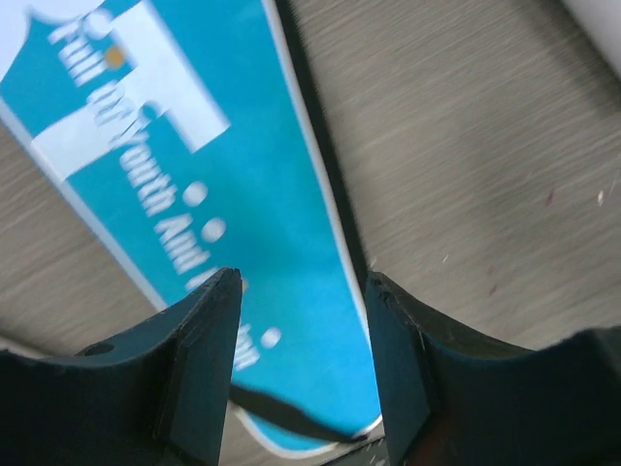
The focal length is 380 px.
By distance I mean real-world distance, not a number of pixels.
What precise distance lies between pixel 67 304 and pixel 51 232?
1.96 inches

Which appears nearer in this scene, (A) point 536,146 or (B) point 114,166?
(B) point 114,166

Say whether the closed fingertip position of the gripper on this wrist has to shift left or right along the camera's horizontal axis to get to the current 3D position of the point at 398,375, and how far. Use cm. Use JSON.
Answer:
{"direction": "right", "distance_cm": 2.6}

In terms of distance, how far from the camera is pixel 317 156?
0.227 meters

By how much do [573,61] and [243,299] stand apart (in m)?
0.254

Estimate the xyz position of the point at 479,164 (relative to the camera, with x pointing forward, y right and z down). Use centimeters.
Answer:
(24.7, 10.9, -4.6)

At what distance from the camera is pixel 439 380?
0.226 feet

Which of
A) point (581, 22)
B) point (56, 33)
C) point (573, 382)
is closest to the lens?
point (573, 382)

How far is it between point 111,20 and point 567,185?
0.298 meters

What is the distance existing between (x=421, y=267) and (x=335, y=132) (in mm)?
107

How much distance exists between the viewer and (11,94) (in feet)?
0.696

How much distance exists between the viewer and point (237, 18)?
0.208 meters

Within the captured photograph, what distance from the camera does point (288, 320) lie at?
241mm

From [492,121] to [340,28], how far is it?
0.367ft

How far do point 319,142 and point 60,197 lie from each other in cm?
16.8

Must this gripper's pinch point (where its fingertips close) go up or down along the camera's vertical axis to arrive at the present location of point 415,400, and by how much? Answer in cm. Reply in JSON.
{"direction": "down", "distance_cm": 1.8}

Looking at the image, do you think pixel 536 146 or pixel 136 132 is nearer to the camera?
pixel 136 132

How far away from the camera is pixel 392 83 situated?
233 millimetres

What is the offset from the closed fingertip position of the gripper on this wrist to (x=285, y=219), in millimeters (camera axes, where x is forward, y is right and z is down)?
(83, -12, -28)

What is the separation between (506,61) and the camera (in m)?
0.233

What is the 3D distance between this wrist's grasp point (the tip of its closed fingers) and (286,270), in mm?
88

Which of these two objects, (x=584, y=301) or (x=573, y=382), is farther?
(x=584, y=301)

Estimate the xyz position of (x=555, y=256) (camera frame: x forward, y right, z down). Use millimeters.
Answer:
(263, 170, 15)

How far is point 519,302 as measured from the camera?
269mm

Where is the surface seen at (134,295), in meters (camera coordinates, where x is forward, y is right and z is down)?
(0.255, -0.119, 0.041)

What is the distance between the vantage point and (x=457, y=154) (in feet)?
0.803

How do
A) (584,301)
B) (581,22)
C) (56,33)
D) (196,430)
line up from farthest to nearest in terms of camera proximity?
(584,301) > (581,22) > (56,33) > (196,430)
